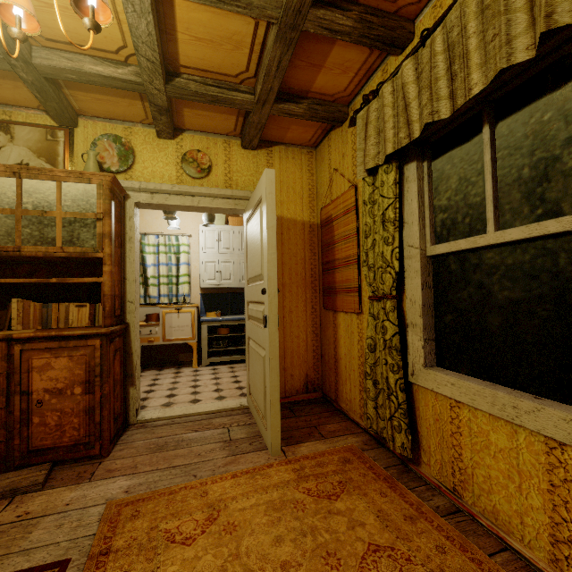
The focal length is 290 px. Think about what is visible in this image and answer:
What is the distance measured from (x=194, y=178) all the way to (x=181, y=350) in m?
3.45

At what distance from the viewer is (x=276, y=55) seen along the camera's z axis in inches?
76.1

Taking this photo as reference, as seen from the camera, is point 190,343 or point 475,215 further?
point 190,343

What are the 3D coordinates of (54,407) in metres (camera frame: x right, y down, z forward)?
(-1.67, 0.87, 2.06)

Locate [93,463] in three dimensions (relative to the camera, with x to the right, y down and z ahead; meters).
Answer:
(-1.39, 1.28, 2.07)

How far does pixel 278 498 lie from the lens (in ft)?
5.40

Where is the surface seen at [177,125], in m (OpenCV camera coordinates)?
(-1.10, -1.63, 2.90)

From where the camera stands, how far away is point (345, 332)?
2758 millimetres

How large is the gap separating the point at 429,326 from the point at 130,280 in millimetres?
2594

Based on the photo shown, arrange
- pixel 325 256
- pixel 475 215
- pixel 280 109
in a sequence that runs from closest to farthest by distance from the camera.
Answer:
pixel 475 215 < pixel 280 109 < pixel 325 256

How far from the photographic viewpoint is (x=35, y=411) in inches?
79.8

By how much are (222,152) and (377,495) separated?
10.6 ft

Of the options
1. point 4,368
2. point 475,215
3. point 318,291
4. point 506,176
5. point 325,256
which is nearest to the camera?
point 506,176

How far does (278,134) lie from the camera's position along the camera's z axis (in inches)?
122

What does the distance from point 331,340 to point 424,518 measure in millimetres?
1720

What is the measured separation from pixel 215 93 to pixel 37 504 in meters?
3.02

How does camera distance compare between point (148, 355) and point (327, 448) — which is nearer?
point (327, 448)

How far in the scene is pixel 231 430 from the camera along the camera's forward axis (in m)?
2.53

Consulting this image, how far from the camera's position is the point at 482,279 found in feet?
4.98

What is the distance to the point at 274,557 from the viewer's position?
1.28 metres

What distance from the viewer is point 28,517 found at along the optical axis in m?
1.56

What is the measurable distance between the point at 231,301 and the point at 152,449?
11.5 feet

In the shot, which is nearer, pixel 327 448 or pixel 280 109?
pixel 327 448
